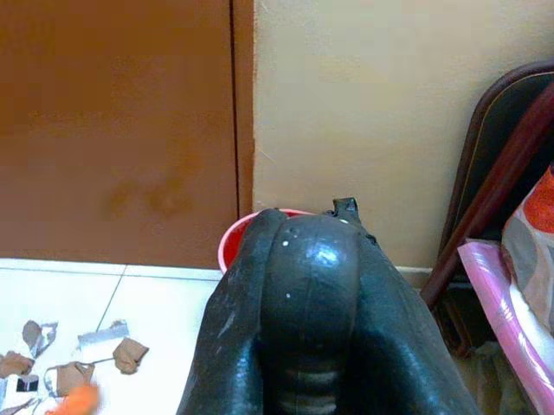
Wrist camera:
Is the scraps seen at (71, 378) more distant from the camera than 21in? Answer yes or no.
Yes
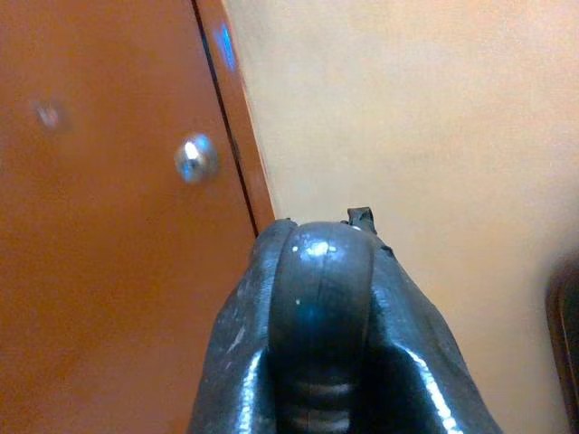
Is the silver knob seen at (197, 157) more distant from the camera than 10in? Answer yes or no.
Yes
